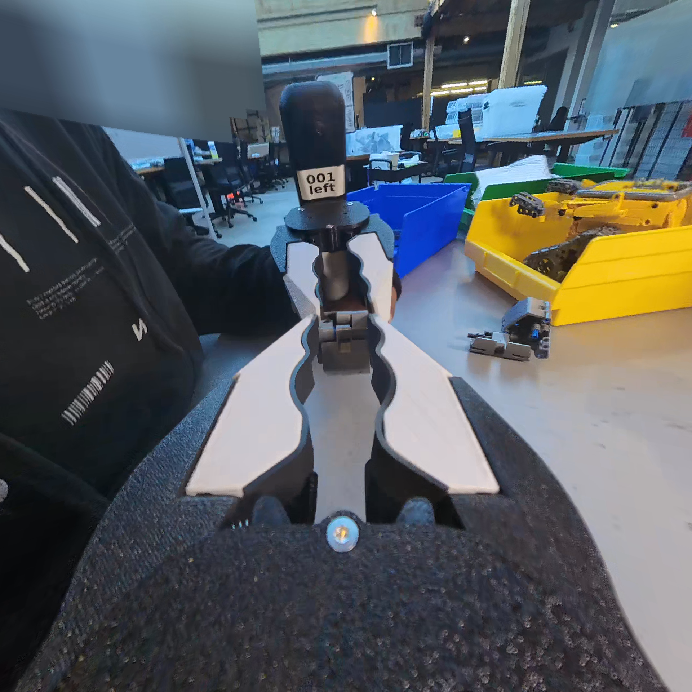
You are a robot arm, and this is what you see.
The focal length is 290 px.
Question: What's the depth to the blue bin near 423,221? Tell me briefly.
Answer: About 45.5 centimeters.

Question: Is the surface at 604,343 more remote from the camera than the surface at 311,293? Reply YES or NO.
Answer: YES

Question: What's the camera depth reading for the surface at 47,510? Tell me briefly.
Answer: Depth: 13.9 centimeters.

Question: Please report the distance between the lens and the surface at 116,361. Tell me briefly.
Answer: Estimated at 19.8 centimeters.

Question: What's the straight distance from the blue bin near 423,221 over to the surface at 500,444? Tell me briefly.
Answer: Roughly 44.9 centimeters in a straight line.

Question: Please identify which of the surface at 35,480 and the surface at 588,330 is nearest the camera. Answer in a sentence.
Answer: It's the surface at 35,480.

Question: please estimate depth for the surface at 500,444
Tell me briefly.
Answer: Roughly 7.2 centimeters from the viewpoint.

